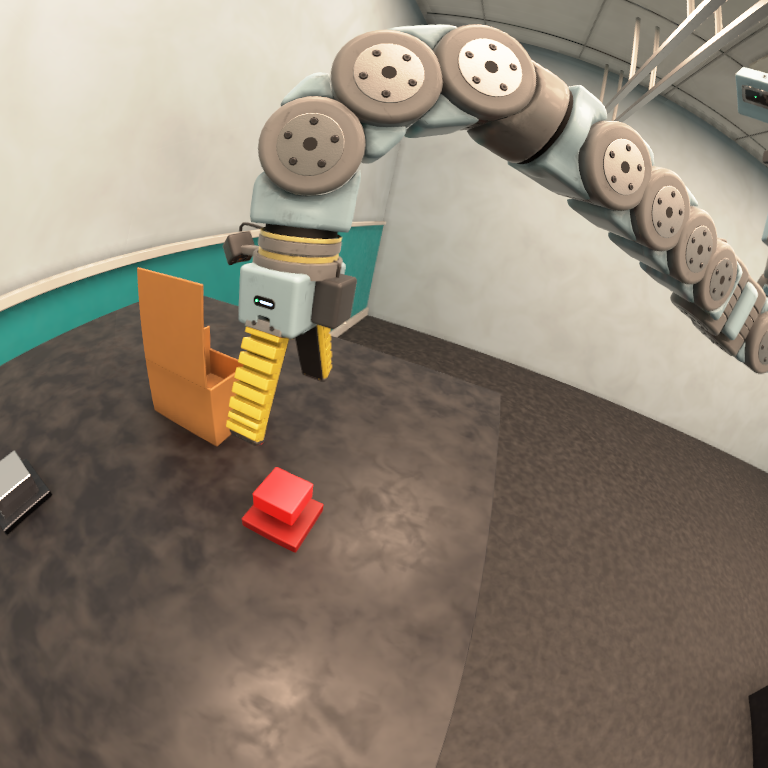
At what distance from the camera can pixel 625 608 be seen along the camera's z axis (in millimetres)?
1102

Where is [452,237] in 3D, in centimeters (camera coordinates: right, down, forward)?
(62.3, -133.2, 290.3)

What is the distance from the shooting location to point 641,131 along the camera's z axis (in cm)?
183.6

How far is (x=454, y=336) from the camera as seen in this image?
3.32m

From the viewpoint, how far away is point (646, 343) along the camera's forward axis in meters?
2.67

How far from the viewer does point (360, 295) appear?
316.2 cm

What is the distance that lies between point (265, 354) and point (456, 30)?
26.6 centimetres

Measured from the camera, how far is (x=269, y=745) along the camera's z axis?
0.506ft

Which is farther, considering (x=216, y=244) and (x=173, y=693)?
(x=216, y=244)

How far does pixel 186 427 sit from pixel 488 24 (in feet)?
11.61

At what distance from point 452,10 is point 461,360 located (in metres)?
3.20

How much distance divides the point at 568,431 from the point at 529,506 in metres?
1.01

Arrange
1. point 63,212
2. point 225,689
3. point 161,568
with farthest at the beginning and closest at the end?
point 63,212, point 161,568, point 225,689

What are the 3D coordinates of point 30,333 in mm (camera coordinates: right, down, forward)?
(-956, -137, 573)

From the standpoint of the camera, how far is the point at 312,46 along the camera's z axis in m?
1.07

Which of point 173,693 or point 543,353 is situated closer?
point 173,693

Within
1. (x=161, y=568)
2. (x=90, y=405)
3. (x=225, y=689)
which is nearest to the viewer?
(x=225, y=689)

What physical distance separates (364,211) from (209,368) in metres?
2.41

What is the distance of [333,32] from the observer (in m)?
1.12

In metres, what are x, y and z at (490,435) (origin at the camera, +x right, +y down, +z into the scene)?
(0.190, 0.092, 0.592)

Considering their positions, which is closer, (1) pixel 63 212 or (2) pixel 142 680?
(2) pixel 142 680

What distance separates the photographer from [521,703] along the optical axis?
760mm

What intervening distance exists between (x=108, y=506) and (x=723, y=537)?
3.30 m
